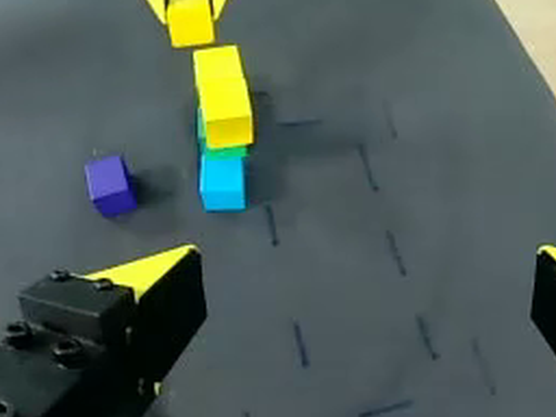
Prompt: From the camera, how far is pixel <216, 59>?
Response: It's roughly 0.292 m from the lens.

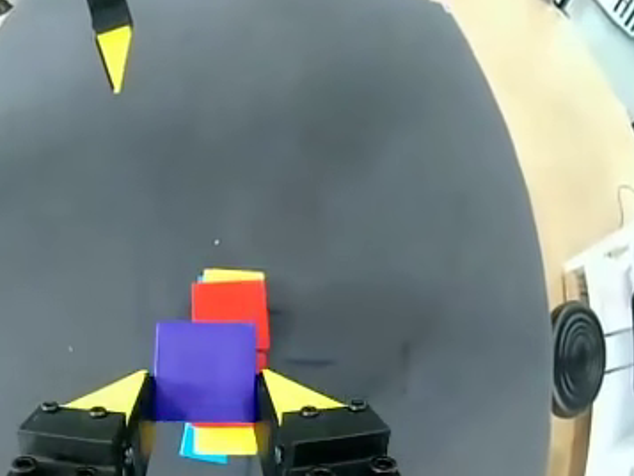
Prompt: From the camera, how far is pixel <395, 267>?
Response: It's roughly 0.306 m from the lens.

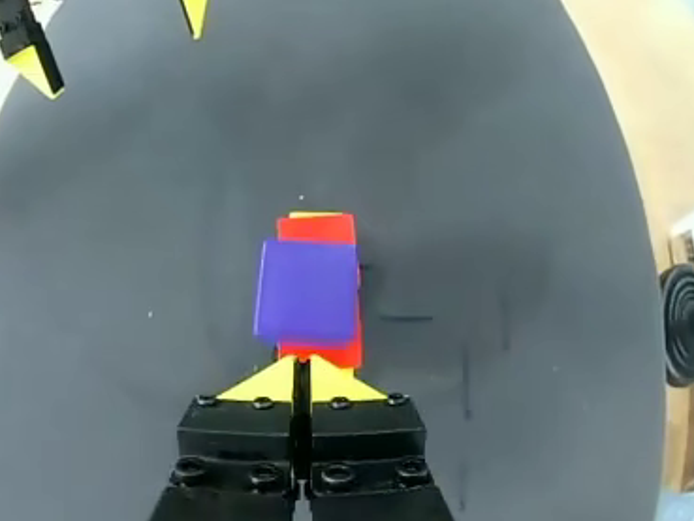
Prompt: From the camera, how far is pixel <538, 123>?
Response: It's roughly 0.329 m from the lens.

